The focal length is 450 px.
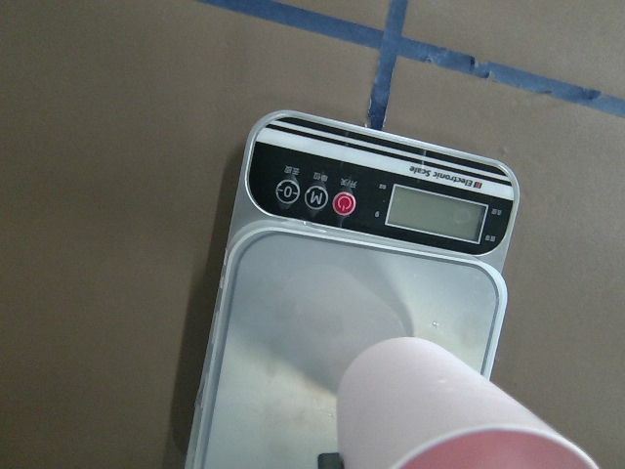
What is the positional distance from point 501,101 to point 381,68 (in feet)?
0.240

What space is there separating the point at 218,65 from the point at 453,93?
5.05 inches

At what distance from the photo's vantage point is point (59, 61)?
0.218 m

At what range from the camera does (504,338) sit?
0.279 meters

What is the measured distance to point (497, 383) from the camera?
0.283 m

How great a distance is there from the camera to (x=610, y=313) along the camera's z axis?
290mm

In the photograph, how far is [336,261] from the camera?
21.6 cm

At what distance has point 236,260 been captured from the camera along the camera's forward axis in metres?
0.208

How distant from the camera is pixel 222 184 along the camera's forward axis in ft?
0.779

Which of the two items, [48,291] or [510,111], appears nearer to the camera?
[48,291]

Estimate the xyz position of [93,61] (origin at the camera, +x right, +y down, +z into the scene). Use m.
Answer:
(-0.107, -0.086, 0.220)

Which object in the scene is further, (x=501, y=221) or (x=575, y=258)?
(x=575, y=258)

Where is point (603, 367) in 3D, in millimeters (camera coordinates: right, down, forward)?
(189, 85, 295)

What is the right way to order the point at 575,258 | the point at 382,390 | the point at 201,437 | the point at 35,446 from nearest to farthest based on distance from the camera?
the point at 382,390, the point at 201,437, the point at 35,446, the point at 575,258

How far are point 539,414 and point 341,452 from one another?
0.192m

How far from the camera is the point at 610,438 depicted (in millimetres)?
303

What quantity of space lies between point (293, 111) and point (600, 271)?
0.217m

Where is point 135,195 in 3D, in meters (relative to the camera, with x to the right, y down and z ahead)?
(-0.090, -0.021, 0.231)

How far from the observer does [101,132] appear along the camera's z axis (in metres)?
0.225

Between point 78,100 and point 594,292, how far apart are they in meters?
0.316

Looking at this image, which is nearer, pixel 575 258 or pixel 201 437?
pixel 201 437

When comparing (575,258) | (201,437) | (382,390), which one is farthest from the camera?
(575,258)

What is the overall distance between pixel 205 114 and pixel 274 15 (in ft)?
0.203
